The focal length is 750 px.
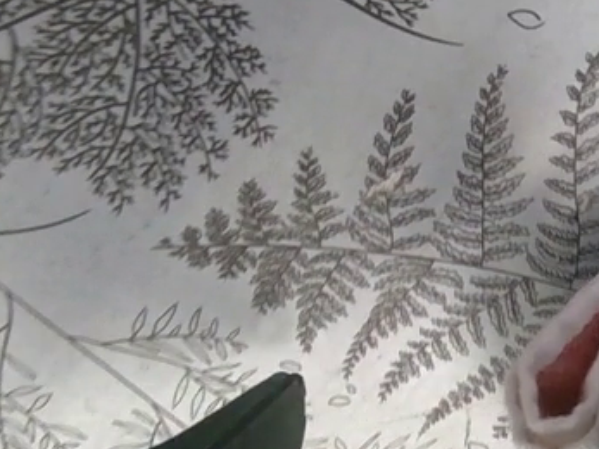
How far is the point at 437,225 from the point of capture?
0.15m

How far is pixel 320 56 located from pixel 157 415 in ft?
0.29

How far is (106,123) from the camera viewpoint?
0.13m

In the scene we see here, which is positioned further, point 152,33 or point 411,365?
point 411,365

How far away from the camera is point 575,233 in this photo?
6.18 inches

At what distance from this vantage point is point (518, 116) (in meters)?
0.14

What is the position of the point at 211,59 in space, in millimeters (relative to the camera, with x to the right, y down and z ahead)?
(-13, -26, 129)

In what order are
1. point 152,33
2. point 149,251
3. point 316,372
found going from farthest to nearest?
1. point 316,372
2. point 149,251
3. point 152,33

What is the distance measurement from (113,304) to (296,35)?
6.3 cm

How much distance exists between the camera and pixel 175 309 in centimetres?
15.5

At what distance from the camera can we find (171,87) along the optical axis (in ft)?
0.43

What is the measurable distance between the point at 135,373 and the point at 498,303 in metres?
0.08

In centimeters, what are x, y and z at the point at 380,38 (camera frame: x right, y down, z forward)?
(1.4, -3.2, 13.0)

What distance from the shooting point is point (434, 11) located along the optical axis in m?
0.13

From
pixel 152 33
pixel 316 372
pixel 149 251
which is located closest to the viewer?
pixel 152 33

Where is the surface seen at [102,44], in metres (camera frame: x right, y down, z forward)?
(-0.029, -0.027, 0.127)

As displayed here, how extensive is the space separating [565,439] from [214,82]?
0.09 m

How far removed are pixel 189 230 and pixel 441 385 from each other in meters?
0.07

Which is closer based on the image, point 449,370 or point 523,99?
point 523,99

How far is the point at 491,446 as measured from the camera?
19.2 centimetres

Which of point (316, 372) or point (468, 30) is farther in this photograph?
point (316, 372)

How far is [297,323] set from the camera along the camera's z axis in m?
0.16
